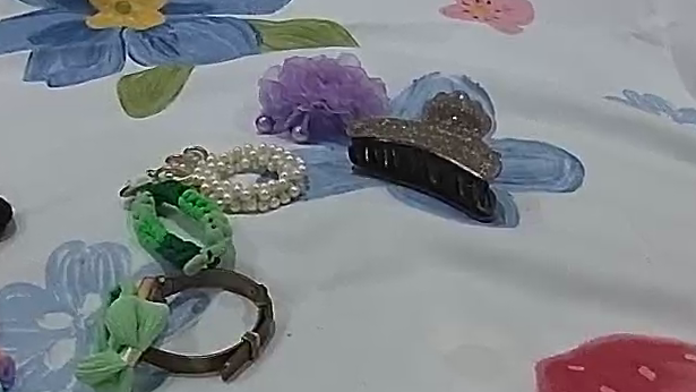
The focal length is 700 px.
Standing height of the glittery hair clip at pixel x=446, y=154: 0.034 meters
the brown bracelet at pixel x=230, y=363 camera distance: 0.273 meters
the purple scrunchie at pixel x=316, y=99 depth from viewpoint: 0.404 meters
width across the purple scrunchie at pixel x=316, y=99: 0.077 meters
